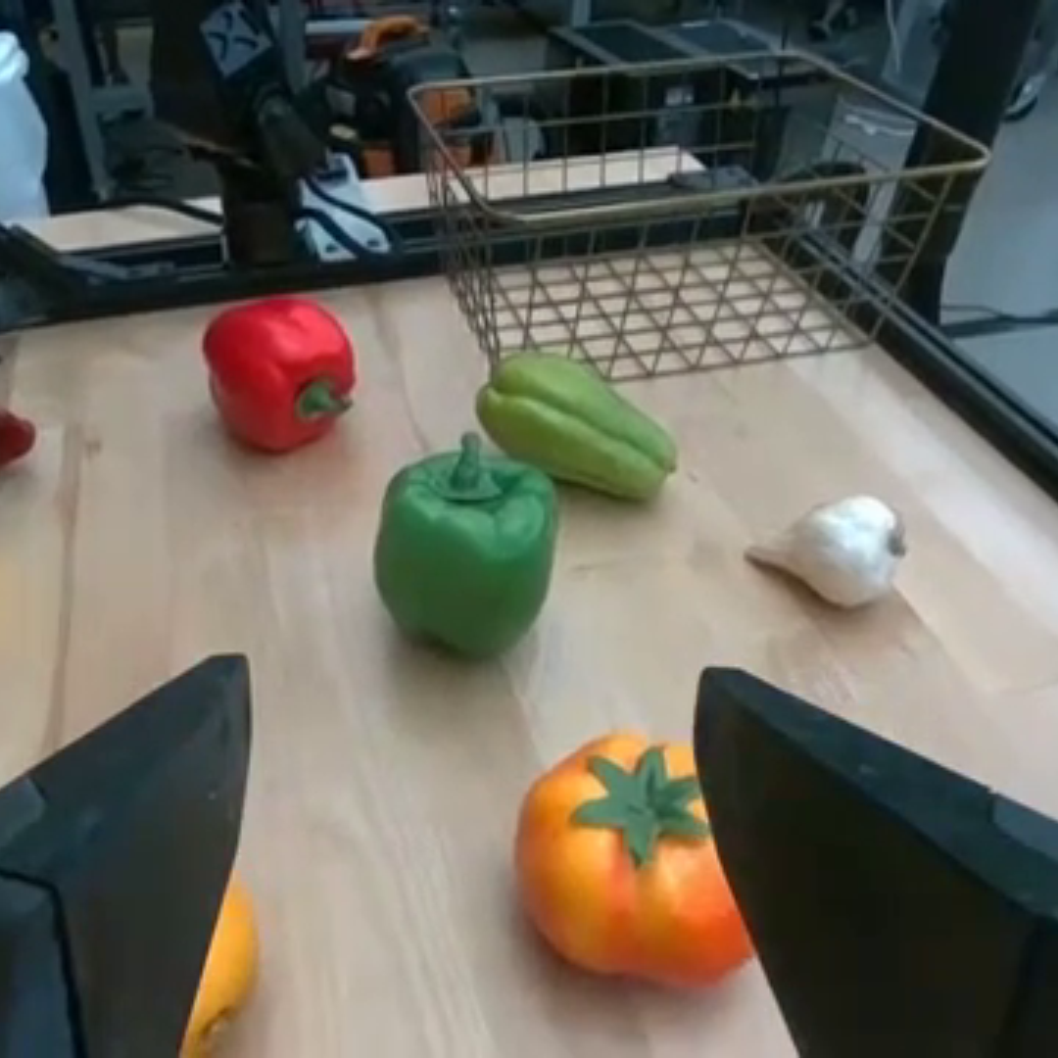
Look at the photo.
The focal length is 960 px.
1. In a photo editor, should I drag the green pepper seen at (465, 545) right or left to bring it horizontally closer to the red pepper seen at (280, 371)?
left
2. Reading this image like a line of English text, which would you reach first, the red pepper seen at (280, 371) or the green pepper seen at (465, 545)?
the red pepper
